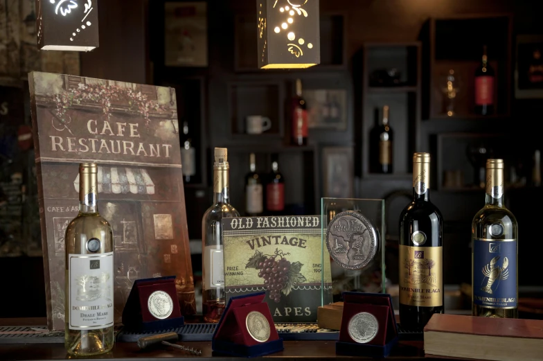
Query: Work out how far the blue velvet display case seen at (238, 331) is from the camera's viewpoint. (in centimetres)
Result: 149 cm.
Query: How far is the bottle with blue label seen at (495, 252) from me, looking through this camera, in centimetres?
Result: 158 cm.
Query: The white wine bottle seen at (88, 274) — how wide is it in reality, in centimetres?
Result: 8 cm.
Query: I'm curious how long the white wine bottle seen at (88, 274) is. (in centimetres)
Result: 31 cm.
